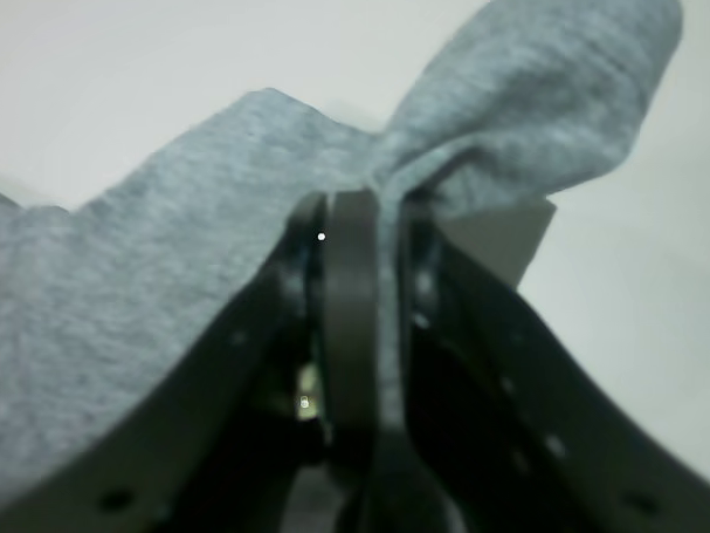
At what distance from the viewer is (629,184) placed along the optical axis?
0.189 m

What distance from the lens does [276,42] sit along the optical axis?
20.6 cm

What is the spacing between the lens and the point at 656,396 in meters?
0.175

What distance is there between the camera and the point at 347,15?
0.207 metres

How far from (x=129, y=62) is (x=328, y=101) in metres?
0.063

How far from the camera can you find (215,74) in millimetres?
205

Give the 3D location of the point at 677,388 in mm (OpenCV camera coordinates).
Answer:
(93, 35, 175)

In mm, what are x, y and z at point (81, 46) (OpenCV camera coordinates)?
(-85, -69, 210)

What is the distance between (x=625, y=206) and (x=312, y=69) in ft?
0.345

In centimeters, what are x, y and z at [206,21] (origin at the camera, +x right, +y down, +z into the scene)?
(-4.6, -7.7, 20.9)

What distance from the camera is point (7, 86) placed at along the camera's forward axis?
0.208 meters

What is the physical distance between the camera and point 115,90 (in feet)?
0.674

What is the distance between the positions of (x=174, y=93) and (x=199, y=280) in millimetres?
66

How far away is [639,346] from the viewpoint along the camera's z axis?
179 millimetres

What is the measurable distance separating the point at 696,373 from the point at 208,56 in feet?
0.575

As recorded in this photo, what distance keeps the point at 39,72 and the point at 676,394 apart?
21.5 centimetres

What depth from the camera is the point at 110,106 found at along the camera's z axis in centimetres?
20.4

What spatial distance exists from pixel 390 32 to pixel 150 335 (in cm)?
11.7
